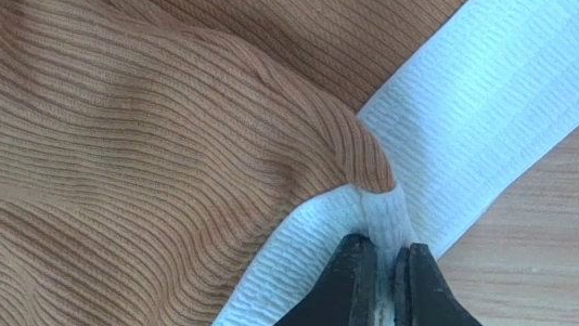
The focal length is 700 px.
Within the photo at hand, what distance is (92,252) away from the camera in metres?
0.150

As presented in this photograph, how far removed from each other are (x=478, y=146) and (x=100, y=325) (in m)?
0.089

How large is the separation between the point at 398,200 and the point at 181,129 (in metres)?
0.044

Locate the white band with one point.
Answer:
(524, 81)

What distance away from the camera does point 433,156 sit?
145 mm

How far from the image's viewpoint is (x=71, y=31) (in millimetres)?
133

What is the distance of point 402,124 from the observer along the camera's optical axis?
14.4 cm

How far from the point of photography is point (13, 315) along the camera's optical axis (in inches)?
6.11

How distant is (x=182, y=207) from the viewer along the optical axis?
0.145 m

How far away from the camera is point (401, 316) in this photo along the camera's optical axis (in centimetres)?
9.8

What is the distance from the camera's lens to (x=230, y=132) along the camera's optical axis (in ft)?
0.447

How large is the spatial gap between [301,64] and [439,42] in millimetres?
28

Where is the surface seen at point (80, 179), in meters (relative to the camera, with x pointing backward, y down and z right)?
(-0.144, 0.003, -0.040)

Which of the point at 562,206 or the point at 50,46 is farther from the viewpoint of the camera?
the point at 562,206

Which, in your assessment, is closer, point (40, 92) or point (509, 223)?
point (40, 92)

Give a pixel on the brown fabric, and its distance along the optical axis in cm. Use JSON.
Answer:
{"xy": [34, 146], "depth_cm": 13.9}

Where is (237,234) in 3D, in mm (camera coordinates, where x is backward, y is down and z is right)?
(-145, 15, -10)

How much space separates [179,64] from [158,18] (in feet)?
0.035
